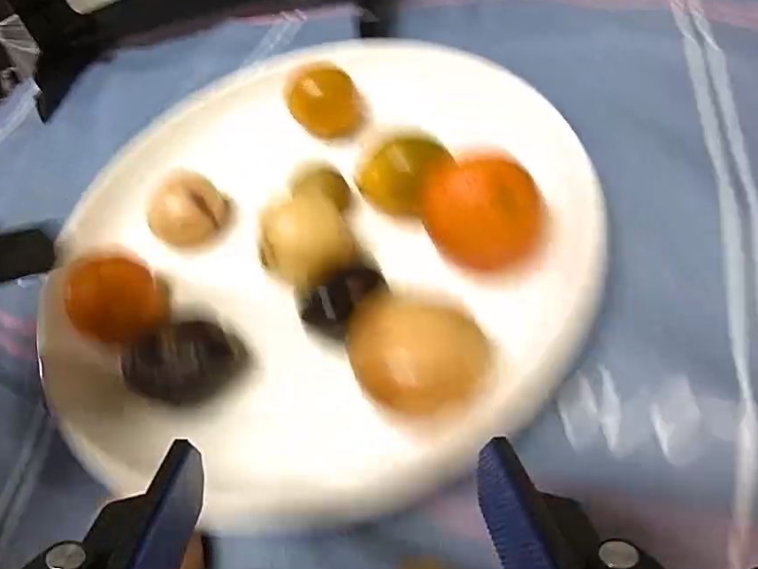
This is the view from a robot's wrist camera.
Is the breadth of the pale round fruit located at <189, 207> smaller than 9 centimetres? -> yes
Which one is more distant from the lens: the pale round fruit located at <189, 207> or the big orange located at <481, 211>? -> the pale round fruit
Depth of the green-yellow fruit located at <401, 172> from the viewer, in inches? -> 8.6 inches
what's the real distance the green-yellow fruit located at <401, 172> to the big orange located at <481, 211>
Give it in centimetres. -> 4.5 centimetres
